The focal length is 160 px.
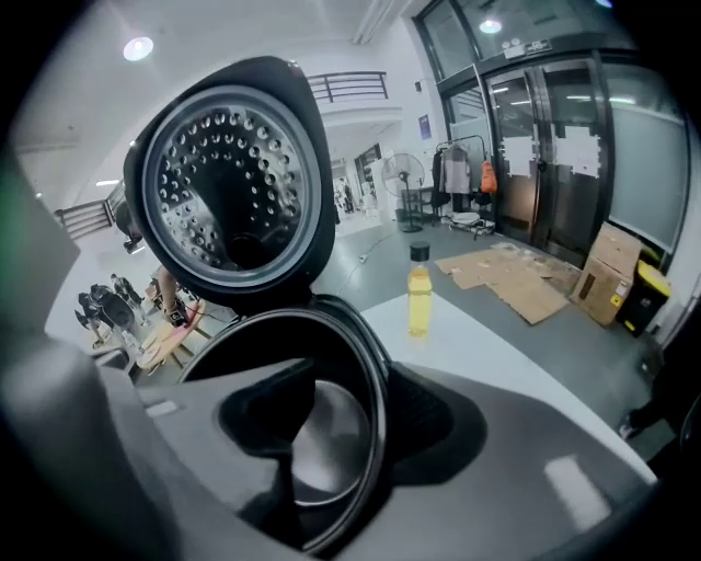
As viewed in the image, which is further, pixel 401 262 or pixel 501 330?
pixel 401 262

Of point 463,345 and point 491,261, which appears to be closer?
point 463,345

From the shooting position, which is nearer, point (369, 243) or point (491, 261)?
point (491, 261)

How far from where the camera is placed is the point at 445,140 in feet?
7.31

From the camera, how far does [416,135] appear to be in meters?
2.59

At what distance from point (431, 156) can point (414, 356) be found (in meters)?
3.70

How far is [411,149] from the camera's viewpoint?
9.683 ft

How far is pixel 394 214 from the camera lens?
3.92m

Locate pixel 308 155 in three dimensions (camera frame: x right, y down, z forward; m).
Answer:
(-0.041, -0.120, 0.131)

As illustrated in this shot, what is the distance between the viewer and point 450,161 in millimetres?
2080

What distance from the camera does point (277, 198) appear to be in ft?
0.53

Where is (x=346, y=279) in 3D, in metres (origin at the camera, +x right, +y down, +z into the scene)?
(-0.073, -0.025, 2.122)

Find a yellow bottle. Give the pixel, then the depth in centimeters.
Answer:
(420, 296), 27.5 centimeters

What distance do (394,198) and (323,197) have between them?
4176mm

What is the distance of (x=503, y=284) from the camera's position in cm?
131.2

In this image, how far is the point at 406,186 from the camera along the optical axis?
2756 mm

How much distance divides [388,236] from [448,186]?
141.7 centimetres

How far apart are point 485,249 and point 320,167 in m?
2.59
